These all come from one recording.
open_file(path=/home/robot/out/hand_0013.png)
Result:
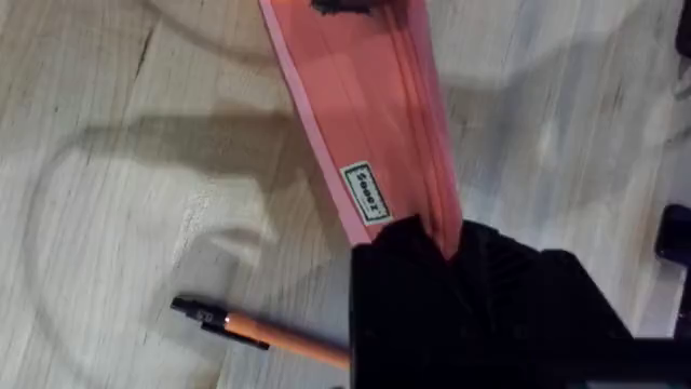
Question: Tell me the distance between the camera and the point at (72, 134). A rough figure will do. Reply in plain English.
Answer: 0.22 m, roughly.

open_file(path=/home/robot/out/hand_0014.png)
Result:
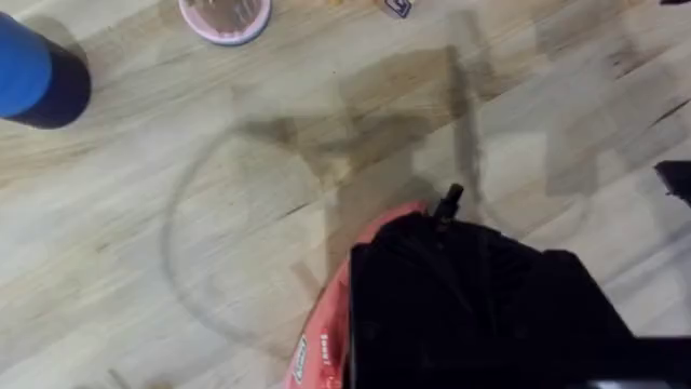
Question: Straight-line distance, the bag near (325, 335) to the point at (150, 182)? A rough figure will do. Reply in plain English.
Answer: Close to 0.21 m.

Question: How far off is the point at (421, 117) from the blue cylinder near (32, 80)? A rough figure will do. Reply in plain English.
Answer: About 0.32 m.

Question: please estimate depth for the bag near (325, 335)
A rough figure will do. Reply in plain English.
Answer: It's roughly 0.30 m from the lens.

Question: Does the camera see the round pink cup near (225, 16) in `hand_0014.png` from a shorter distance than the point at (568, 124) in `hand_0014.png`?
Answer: yes

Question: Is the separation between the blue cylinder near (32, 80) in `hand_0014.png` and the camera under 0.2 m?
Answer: no

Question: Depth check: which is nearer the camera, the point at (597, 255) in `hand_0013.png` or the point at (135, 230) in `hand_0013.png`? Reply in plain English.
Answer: The closer one is the point at (135, 230) in `hand_0013.png`.

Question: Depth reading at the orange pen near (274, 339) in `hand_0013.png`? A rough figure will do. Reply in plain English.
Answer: Maybe 0.24 m.

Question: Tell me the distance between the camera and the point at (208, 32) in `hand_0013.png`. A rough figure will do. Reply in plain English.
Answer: Looks like 0.24 m.

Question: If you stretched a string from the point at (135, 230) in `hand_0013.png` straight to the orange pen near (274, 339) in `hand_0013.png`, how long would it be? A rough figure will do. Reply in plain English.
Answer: Approximately 0.11 m.

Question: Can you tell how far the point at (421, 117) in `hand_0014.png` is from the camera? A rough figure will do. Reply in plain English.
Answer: 0.39 m.

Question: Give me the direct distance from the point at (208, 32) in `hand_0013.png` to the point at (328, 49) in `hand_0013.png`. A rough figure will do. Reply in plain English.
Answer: Just about 0.09 m.

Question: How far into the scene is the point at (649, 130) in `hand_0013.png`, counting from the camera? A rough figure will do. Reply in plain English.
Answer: About 0.32 m from the camera.

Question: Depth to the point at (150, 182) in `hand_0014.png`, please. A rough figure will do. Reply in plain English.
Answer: Approximately 0.36 m.

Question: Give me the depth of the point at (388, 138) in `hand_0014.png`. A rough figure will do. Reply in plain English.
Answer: The depth is 0.38 m.

